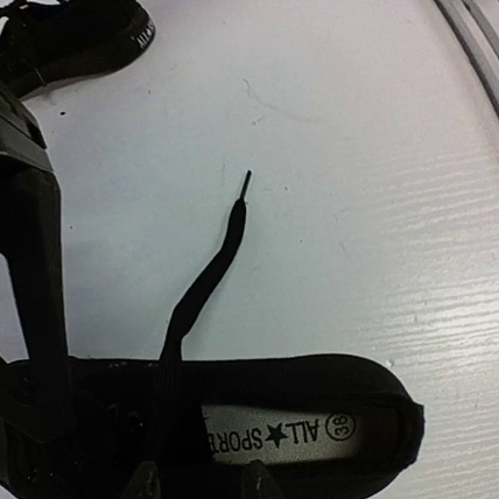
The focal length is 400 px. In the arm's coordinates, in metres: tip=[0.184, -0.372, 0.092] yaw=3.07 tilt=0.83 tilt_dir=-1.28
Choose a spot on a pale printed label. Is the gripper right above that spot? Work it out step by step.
Pale printed label: at (273, 435)
Where the gripper would land: (268, 443)
Error right in the picture: about 0.003 m
Error up in the picture: about 0.003 m
Picture right, in the arm's axes = (cos(yaw), sin(yaw)) = (cos(3.07), sin(3.07)) = (-0.997, 0.072)
Picture up, in the arm's axes = (-sin(yaw), cos(yaw)) = (-0.072, -0.997)
Move = error right * picture right + error up * picture up = 0.003 * (-0.997, 0.072) + 0.003 * (-0.072, -0.997) = (-0.003, -0.003) m
Target = tip + move = (0.184, -0.372) + (-0.003, -0.003) = (0.181, -0.375) m
Length of the move = sqrt((-0.003)^2 + (-0.003)^2) = 0.004 m
Lined up (within 0.02 m)? 0.004 < 0.02, so yes
